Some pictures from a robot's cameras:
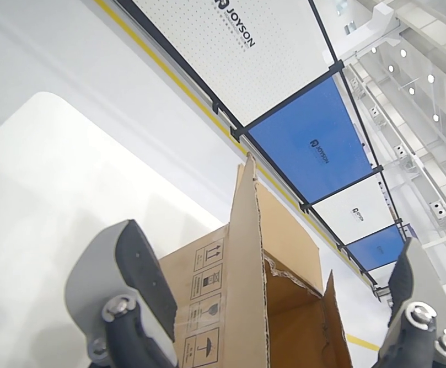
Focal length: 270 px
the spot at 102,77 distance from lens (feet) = 5.2
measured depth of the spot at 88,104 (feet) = 4.6
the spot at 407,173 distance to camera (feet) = 20.5
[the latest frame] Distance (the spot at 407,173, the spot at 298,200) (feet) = 15.7
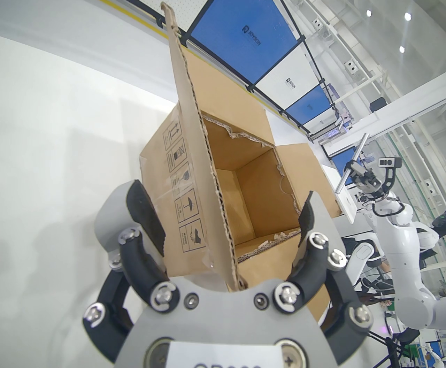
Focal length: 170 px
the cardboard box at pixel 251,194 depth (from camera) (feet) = 1.7
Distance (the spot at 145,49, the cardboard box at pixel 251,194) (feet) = 5.8
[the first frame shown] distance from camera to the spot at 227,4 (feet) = 6.5
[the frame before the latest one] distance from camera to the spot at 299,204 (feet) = 11.2
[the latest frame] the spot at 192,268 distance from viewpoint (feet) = 0.7
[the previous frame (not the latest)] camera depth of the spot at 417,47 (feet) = 22.7
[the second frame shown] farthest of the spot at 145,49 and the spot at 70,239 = spot at 145,49
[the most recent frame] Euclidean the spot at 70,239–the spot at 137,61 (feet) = 5.4
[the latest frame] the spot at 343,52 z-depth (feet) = 16.5
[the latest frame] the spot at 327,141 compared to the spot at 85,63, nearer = spot at 85,63
